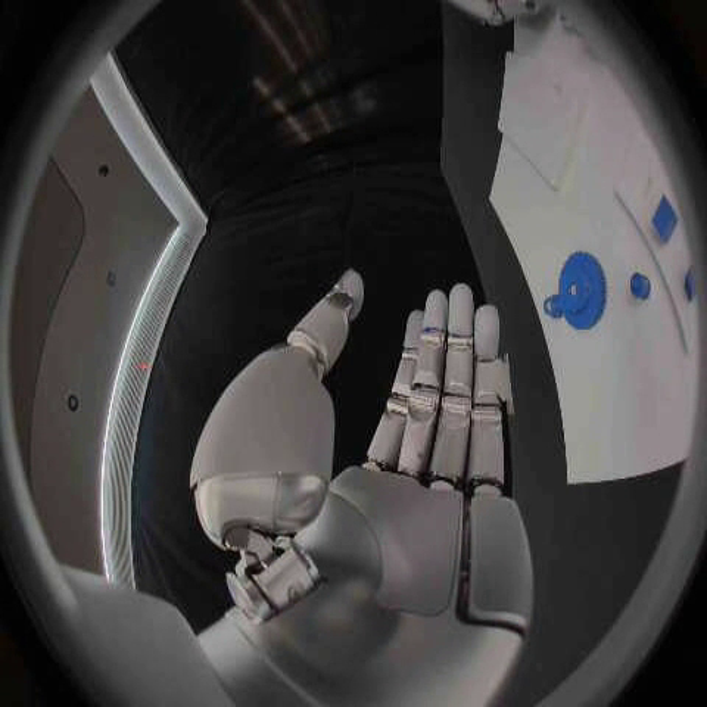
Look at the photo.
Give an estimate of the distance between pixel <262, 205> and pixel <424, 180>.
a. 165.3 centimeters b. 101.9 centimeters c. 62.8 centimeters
b
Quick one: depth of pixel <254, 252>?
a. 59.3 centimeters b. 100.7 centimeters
b
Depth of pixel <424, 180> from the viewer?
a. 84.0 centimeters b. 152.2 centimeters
a
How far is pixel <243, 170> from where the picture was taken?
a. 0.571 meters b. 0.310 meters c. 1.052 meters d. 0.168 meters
c
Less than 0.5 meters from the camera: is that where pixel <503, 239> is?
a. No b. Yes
b
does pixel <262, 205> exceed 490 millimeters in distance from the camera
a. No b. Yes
b
